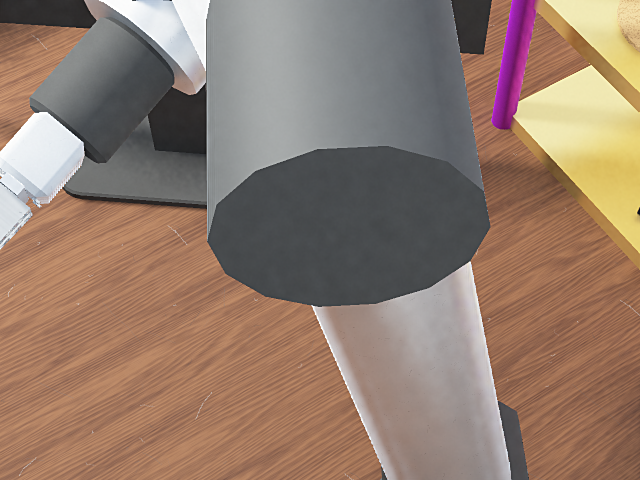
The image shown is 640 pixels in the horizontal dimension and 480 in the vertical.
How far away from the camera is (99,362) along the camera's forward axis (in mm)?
932

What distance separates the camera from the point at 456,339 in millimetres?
520

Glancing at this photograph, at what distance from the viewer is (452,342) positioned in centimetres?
51.9

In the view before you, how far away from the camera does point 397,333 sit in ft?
1.62

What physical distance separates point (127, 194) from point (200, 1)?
535 millimetres

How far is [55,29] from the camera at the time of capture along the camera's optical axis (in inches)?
44.98

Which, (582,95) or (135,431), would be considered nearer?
(135,431)

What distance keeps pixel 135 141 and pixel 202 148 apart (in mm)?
65

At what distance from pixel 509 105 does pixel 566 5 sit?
0.14 meters

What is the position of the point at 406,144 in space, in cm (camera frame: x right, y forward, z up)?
(2.7, 36.3, 3.0)

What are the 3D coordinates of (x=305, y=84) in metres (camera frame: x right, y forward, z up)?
(-0.005, 0.375, 0.051)

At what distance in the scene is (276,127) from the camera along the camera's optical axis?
1.218 ft

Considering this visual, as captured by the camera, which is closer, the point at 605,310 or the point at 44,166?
the point at 44,166

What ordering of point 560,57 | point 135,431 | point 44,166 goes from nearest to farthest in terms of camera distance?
point 44,166, point 135,431, point 560,57

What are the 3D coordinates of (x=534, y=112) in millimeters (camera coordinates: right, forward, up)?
(197, 1051, 117)

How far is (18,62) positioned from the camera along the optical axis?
1.12m

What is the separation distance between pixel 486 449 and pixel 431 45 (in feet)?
0.98

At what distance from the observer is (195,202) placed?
3.313ft

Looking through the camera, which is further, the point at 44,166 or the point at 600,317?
the point at 600,317

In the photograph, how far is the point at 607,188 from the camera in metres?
1.00

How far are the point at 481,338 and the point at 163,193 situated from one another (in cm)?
51.4

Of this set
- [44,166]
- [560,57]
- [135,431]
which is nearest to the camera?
[44,166]

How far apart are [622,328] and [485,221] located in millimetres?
584
